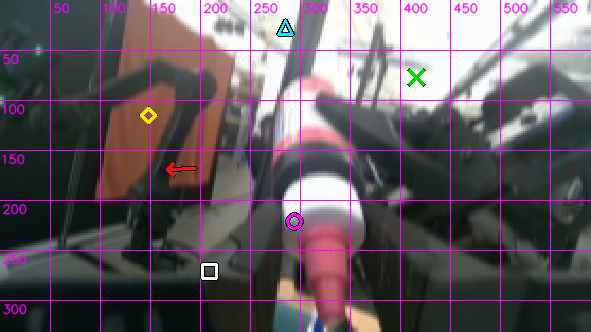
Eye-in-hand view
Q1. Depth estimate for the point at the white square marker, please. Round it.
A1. about 6 cm

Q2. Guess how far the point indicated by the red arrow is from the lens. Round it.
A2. about 61 cm

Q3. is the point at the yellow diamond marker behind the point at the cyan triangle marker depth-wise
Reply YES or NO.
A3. NO

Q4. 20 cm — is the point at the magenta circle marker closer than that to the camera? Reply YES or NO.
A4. YES

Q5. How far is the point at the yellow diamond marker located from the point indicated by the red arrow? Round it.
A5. about 194 cm

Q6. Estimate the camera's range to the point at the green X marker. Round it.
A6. about 424 cm

